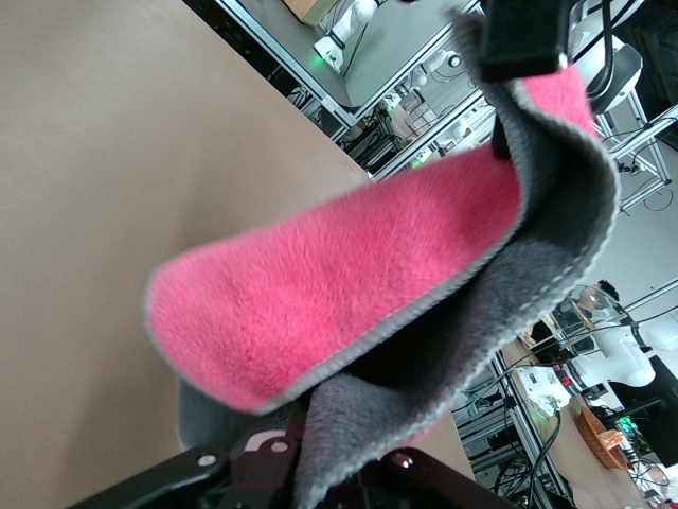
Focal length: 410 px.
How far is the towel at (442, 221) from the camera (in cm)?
15.0
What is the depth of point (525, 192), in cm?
14.8
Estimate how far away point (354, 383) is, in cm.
15.3
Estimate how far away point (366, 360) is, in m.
0.165
